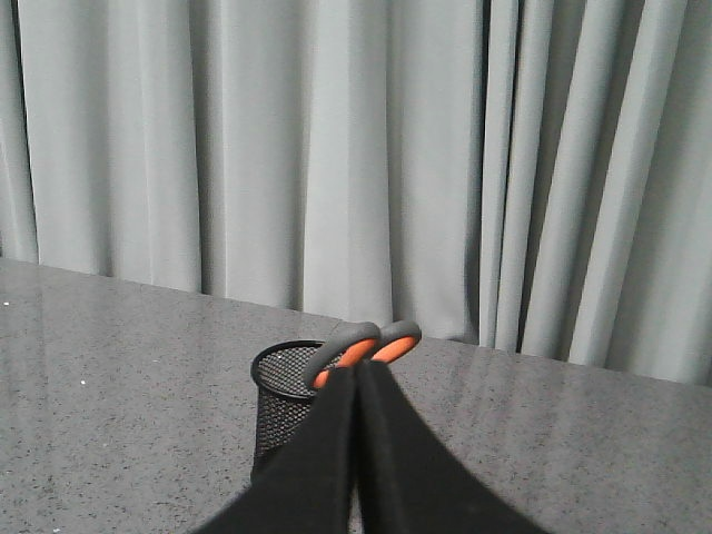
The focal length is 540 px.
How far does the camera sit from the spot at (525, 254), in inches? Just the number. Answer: 27.6
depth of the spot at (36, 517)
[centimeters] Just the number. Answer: 37.1
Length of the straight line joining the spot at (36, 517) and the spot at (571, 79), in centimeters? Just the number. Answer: 66.2
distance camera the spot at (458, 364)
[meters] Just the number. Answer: 0.650
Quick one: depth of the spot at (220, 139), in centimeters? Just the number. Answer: 74.2
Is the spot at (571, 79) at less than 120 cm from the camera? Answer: yes
